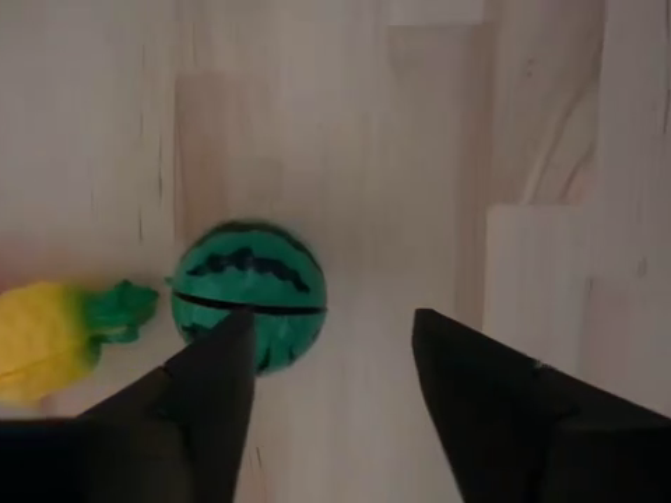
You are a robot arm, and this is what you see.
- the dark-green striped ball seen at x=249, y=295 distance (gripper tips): 4.3 centimetres.
